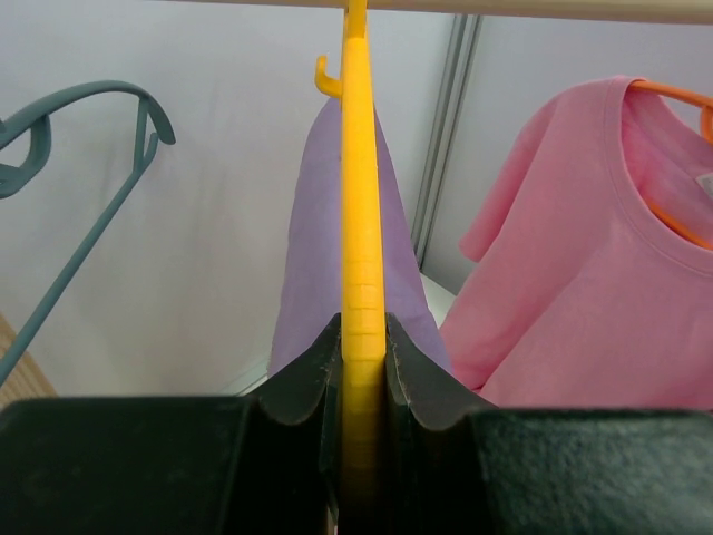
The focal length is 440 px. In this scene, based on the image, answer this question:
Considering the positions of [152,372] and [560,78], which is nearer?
[152,372]

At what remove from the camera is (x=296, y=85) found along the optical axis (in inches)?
19.10

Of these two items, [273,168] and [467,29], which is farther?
[467,29]

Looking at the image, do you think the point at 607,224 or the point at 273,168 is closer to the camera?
the point at 607,224

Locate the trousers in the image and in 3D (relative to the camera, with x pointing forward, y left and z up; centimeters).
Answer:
[318, 245], at (21.3, 2.2, 1.1)

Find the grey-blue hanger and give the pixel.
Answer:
(104, 216)

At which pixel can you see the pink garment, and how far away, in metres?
[579,258], 0.430 metres

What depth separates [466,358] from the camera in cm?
61.3

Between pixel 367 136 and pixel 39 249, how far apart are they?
1.213 feet

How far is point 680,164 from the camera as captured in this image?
1.123ft

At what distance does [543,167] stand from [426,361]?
433mm

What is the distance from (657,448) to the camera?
0.032m

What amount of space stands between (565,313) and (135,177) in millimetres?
416

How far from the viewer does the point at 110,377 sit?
0.500m

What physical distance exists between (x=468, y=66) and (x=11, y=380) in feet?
2.225

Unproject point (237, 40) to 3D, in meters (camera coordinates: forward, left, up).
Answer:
(0.407, 0.117, 0.214)

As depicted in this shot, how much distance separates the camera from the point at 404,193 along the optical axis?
0.782 metres

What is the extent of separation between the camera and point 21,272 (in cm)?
36.8

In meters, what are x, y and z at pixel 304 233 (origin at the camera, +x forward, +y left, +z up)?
(0.228, 0.030, 0.018)

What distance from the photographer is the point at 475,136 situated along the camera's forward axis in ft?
2.360
